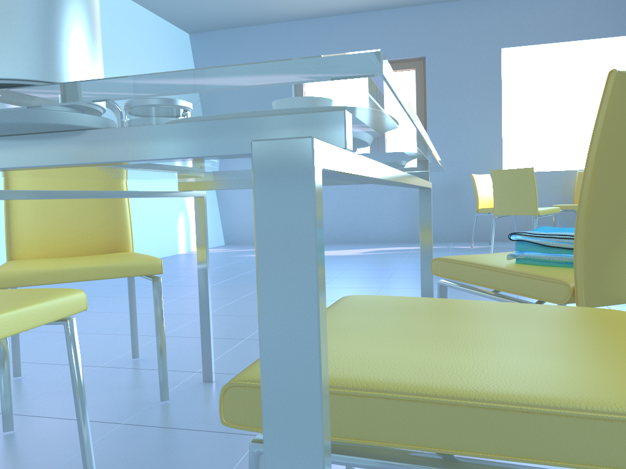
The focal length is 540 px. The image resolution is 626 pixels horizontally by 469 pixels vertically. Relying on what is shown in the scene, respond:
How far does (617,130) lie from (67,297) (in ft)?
3.02

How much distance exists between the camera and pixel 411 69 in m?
5.82

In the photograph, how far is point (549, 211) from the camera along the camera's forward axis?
4282mm

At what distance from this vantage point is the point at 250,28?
243 inches

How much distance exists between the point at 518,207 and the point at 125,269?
355 centimetres

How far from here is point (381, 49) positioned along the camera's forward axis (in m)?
5.82

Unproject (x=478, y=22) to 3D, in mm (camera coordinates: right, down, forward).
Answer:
(1693, -2169, 5551)

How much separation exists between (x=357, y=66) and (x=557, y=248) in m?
0.91

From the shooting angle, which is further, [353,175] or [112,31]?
[112,31]

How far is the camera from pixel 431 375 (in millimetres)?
430

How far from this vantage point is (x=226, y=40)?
20.6 ft

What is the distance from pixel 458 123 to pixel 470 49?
0.75m

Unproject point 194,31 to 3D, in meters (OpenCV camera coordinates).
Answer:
(-1.37, -2.36, 6.30)

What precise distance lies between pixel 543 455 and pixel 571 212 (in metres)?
5.65

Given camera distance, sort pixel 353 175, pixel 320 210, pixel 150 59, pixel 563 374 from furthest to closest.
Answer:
1. pixel 150 59
2. pixel 563 374
3. pixel 353 175
4. pixel 320 210

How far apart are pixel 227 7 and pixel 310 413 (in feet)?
19.2

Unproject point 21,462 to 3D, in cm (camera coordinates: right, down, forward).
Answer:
(-60, 47, 112)

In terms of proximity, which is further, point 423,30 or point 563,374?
point 423,30

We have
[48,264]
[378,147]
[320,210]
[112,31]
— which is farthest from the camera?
[112,31]

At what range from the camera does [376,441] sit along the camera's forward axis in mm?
409

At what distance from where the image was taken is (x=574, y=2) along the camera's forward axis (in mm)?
5310

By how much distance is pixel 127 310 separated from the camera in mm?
2678

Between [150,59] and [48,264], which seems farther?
[150,59]
